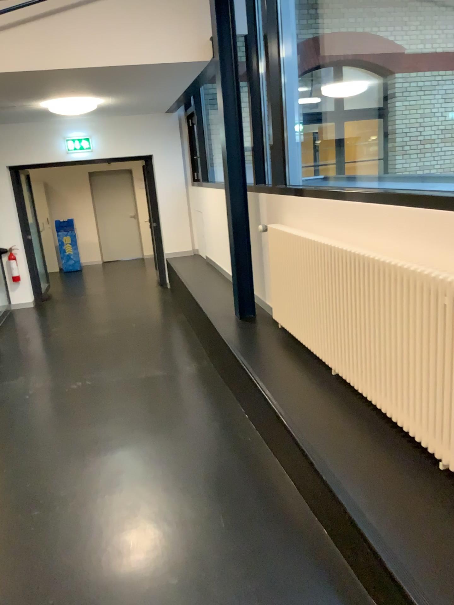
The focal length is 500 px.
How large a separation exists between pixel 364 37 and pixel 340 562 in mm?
4100

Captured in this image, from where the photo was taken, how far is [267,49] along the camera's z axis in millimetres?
3816

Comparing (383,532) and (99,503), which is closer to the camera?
(383,532)

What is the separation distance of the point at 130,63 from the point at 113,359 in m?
2.67

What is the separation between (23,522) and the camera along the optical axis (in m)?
2.48

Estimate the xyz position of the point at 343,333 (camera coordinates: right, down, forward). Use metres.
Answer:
(0.63, 0.20, 2.70)

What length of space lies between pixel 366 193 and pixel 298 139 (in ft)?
5.34

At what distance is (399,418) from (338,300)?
73 cm

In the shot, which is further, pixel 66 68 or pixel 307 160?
pixel 307 160

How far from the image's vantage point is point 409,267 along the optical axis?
6.59 feet

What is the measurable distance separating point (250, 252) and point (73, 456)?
2.17 metres

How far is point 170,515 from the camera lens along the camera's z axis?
2.42 metres

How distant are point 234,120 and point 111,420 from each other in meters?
2.53

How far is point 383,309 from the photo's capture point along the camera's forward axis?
2.24 meters

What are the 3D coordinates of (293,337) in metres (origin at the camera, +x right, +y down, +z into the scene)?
(0.49, 0.30, 3.65)

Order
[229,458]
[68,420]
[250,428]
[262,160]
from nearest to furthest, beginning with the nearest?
[229,458], [250,428], [68,420], [262,160]

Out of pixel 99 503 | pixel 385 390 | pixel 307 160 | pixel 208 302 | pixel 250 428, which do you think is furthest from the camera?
pixel 208 302

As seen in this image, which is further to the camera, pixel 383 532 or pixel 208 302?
pixel 208 302

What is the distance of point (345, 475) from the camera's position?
211 cm

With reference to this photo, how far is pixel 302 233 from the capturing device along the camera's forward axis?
10.3 ft

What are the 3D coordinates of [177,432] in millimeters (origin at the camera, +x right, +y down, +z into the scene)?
(-320, 901, 3324)

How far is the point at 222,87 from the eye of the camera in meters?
4.12

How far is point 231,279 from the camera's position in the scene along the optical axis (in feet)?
14.6
